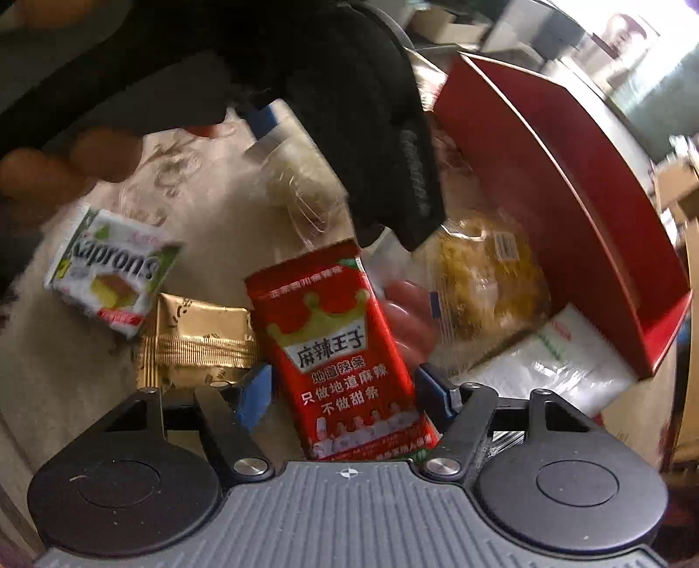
Tell me which of the spot at (x=234, y=275) and the red spicy-strip packet at (x=345, y=350) is more distant from the lens.
=> the spot at (x=234, y=275)
What's the camera depth reading for the spot at (x=192, y=407)?
=> 81 mm
Report the depth value at the spot at (x=590, y=127).
=> 229 mm
Depth estimate for the spot at (x=403, y=465), please.
=> 58 mm
Could you estimate how far the spot at (x=260, y=226) is from the camera?
=> 181 mm
Is the spot at (x=240, y=287) farther from the camera than the spot at (x=388, y=410), or is it the other way around?
=> the spot at (x=240, y=287)
What's the as-the-crow-flies distance from the red spicy-strip packet at (x=345, y=350) to the spot at (x=260, y=226)?
=> 94 mm
how far away is the spot at (x=234, y=275) from the spot at (x=388, y=410)
=> 105 mm
